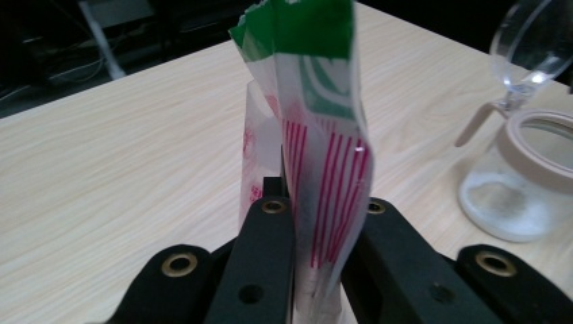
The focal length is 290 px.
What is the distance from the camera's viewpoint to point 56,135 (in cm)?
36.1

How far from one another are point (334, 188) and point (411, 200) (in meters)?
0.261

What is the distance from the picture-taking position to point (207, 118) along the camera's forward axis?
0.381 m

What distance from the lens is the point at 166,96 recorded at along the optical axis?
0.414 metres

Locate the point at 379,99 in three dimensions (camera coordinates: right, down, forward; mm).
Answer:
(129, -88, 408)

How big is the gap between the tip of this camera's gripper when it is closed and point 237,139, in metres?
0.253

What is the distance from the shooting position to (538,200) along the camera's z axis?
0.734 ft

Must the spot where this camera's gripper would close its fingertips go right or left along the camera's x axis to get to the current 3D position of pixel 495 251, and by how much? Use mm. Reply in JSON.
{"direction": "right", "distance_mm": 35}

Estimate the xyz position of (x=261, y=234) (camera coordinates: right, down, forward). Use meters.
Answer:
(-0.006, 0.017, 0.069)

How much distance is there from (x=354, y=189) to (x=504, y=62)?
0.237 metres

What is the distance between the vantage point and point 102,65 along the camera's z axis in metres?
1.609

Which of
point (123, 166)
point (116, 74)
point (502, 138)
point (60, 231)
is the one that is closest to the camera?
point (502, 138)

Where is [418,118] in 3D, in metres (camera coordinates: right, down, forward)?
(0.172, -0.058, 0.381)

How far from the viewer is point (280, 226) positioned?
7.2 centimetres

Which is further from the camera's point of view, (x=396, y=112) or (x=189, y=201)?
(x=396, y=112)

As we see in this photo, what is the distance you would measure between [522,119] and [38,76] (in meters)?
1.712

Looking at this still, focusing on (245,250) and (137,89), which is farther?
(137,89)

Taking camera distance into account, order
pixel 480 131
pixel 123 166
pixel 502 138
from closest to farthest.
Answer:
pixel 502 138, pixel 123 166, pixel 480 131

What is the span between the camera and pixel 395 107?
0.395 metres

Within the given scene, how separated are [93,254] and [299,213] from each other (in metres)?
0.262

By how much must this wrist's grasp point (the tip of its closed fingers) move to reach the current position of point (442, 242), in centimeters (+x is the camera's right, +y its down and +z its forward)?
(13.3, 6.6, 15.2)

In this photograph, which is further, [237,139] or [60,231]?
[237,139]

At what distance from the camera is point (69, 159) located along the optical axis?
1.095ft

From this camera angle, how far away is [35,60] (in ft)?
4.018

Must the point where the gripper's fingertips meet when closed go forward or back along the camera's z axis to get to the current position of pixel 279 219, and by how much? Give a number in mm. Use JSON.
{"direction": "back", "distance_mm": 38}

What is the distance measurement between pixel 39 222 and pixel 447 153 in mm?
435

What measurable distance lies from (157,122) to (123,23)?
1366 mm
